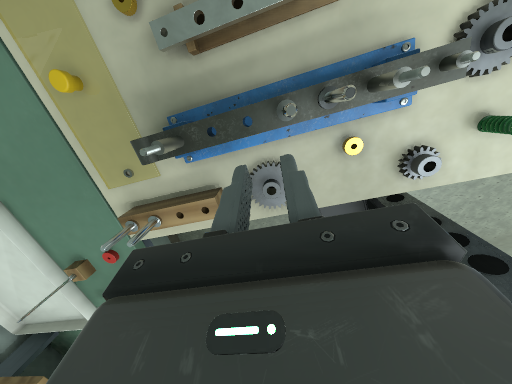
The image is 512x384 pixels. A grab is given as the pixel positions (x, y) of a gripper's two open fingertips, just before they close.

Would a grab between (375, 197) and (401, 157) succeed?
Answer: No

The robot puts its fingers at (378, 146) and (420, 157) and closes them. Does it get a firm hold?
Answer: No

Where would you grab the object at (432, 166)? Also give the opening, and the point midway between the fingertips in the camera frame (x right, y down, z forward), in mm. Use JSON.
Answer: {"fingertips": [[401, 182], [432, 139]], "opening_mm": 73, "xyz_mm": [255, -48, 288]}

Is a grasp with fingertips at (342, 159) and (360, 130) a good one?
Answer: Yes

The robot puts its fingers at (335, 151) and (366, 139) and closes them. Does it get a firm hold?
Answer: Yes

